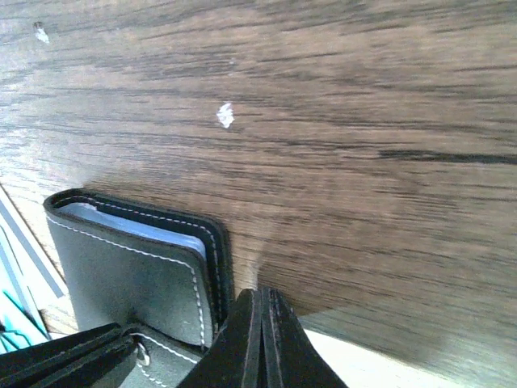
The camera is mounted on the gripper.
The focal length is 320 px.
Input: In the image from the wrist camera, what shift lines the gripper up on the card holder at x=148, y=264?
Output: 3.4 cm to the left and 1.4 cm up
